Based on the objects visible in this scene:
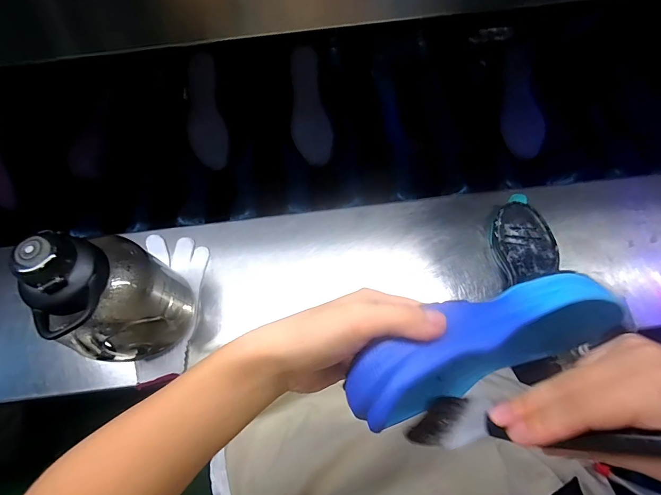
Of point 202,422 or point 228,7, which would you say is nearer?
point 202,422

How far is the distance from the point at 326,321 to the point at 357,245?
1.154 ft

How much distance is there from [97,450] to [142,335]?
0.889 feet

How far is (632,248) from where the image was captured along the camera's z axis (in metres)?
0.545

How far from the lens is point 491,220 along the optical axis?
1.807 ft

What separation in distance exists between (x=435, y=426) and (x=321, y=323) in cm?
11.2

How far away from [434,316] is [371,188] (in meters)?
0.450

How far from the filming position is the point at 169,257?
0.549 meters

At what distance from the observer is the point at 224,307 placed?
1.721 ft

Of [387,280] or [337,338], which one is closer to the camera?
[337,338]

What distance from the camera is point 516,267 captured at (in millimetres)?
513

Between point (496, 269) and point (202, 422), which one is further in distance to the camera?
point (496, 269)

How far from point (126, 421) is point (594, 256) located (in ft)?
2.022

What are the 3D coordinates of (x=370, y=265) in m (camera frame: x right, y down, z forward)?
(0.060, 0.028, 0.543)

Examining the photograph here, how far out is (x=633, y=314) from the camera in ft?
1.644

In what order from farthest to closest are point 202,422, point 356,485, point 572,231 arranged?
point 572,231, point 356,485, point 202,422

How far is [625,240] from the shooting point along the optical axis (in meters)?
0.549

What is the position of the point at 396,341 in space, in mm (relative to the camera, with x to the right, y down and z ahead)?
(38, 54, 205)

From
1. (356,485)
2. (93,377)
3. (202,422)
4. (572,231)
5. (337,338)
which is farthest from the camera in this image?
(572,231)

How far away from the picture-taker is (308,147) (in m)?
0.653

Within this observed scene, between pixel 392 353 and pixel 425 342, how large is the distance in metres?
0.020

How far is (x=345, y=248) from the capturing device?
54.8 cm

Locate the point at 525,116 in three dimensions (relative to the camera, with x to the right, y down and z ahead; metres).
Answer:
(0.344, -0.232, 0.633)
